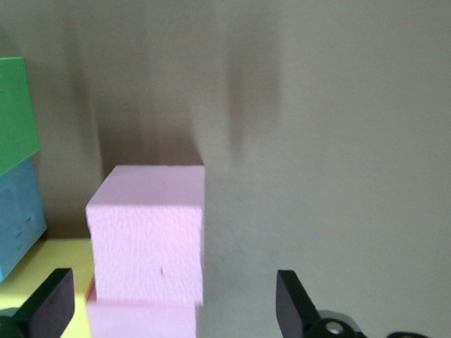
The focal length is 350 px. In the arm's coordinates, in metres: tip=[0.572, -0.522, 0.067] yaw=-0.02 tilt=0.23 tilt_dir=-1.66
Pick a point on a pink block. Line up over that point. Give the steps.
Pink block: at (148, 222)
Where the gripper would land: (176, 273)
Gap right in the image ≈ -0.013 m
Gap up in the image ≈ 0.029 m
Image right, in the arm's axes = (cos(yaw), sin(yaw)) = (cos(-0.02), sin(-0.02)) = (1.000, -0.020)
Image up, in the arm's axes = (-sin(yaw), cos(yaw)) = (0.020, 1.000)
Move = gap right * image right + gap up * image up = -0.013 * (1.000, -0.020) + 0.029 * (0.020, 1.000) = (-0.012, 0.029) m
New position = tip + move = (0.572, -0.522) + (-0.012, 0.029) = (0.560, -0.493) m
Length of the move = sqrt((-0.012)^2 + 0.029^2) = 0.031 m
Lined up before moving (within 0.02 m)? 0.031 >= 0.02, so no
